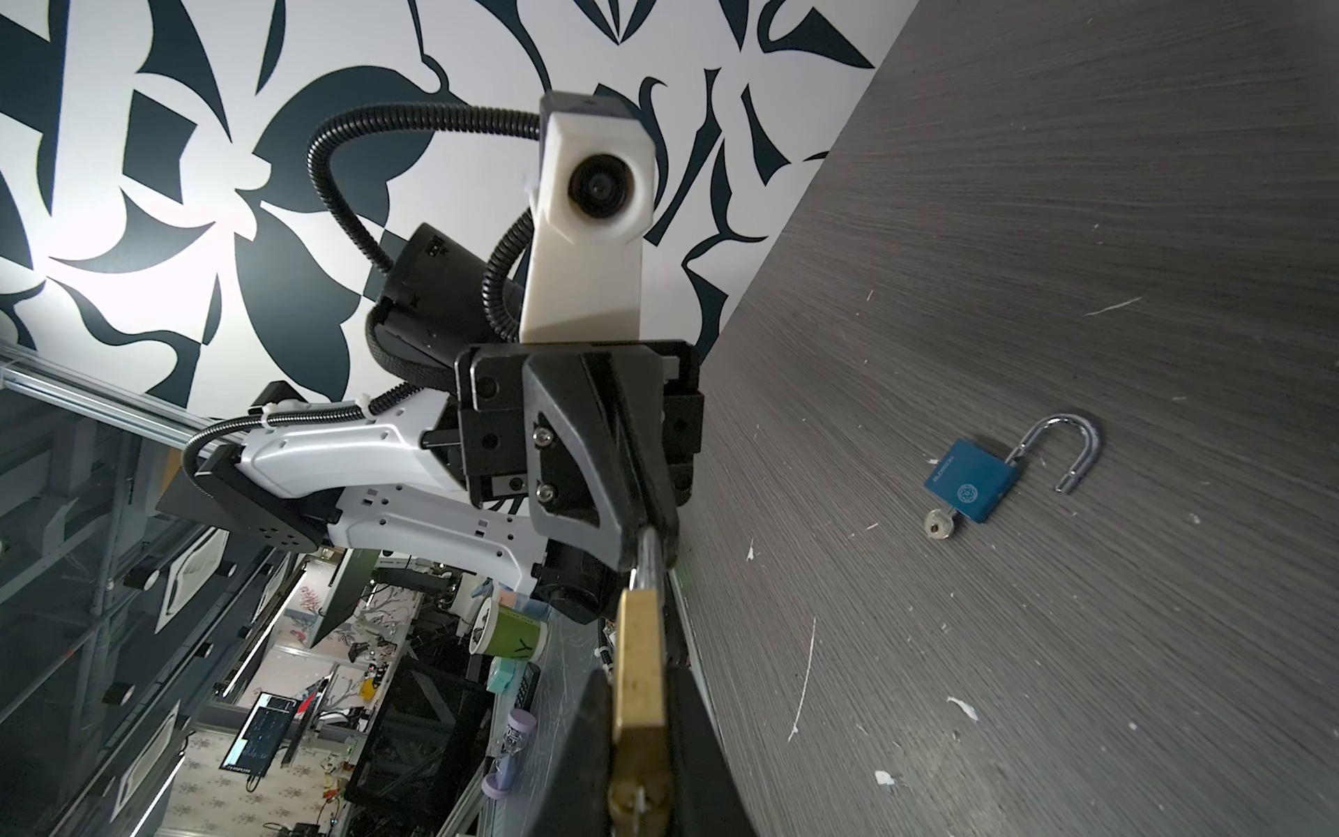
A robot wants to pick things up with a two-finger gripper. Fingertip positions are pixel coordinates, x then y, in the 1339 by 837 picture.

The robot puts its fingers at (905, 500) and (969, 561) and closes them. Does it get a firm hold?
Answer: No

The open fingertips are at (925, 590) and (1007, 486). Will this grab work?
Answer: No

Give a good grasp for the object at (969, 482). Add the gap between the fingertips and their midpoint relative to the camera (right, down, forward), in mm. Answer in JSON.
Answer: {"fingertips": [[944, 523], [1006, 441]], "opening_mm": 56, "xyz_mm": [197, 33, 275]}

